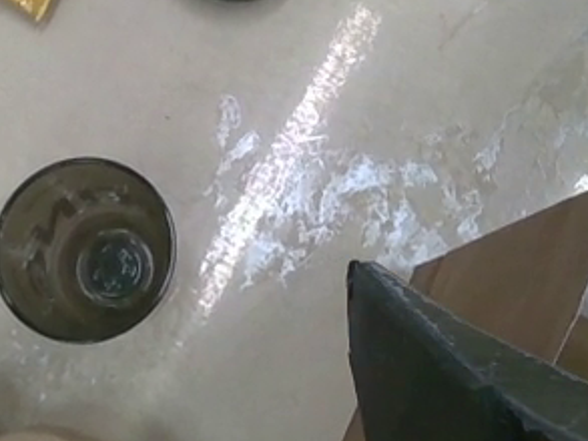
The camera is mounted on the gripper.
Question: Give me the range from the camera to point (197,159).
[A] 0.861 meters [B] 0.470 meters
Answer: B

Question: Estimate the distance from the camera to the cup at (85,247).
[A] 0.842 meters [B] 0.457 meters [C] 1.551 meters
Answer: B

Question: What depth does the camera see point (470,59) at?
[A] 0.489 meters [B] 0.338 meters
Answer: A

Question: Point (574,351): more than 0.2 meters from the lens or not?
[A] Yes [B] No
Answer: A

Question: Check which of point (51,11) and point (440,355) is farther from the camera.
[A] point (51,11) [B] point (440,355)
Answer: A

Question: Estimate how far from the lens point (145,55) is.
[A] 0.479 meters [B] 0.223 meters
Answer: A

